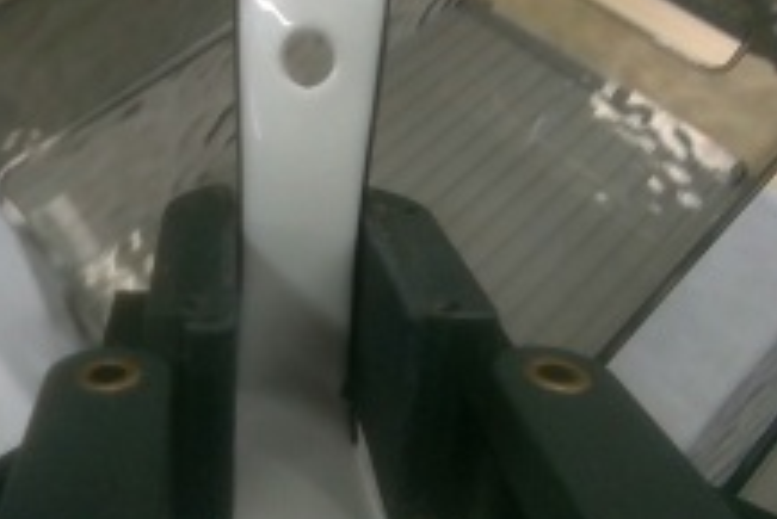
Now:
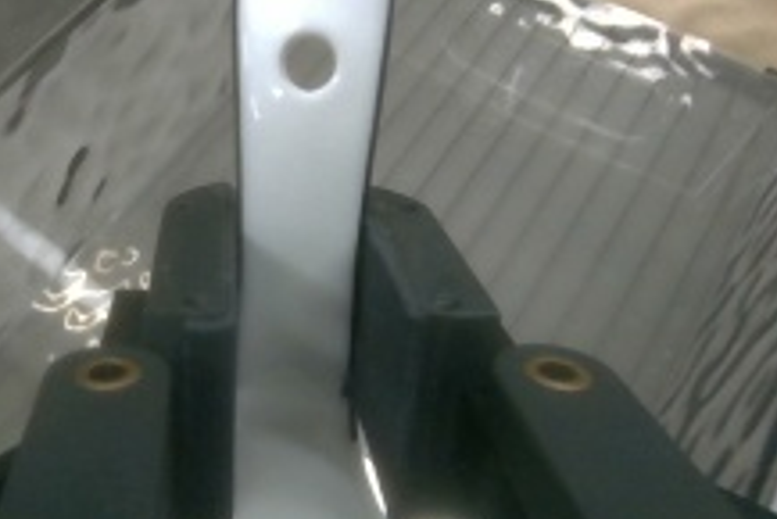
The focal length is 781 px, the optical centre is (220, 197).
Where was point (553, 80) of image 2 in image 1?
[564, 131]
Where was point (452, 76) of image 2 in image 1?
[493, 113]
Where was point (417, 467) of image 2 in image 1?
on the gripper
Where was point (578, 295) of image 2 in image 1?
[551, 275]
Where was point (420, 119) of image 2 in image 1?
[464, 138]
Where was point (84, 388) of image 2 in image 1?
on the gripper
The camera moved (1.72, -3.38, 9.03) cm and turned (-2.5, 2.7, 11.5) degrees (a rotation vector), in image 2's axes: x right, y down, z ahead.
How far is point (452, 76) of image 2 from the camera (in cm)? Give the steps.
Same point in image 1: (493, 113)
Lens distortion: small
Without the rotation = (493, 113) rotated by (2.5, -2.7, -11.5) degrees = (429, 31)
Parallax in y = 31 - 76 = -45 px
Pixels from centre = 31 - 197 = -166 px
Depth = (focal length * move down - pixels from centre * move ahead) / parallax = (781 * (-3.38) - (-166) * 9.03) / (-45) = (-2639.78 - (-1498.98)) / (-45) = -1140.8 / (-45) = 25.4 cm
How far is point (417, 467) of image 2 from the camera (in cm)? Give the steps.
Same point in image 1: it moves with the camera, so can't triangulate
Depth ≈ 7.6 cm
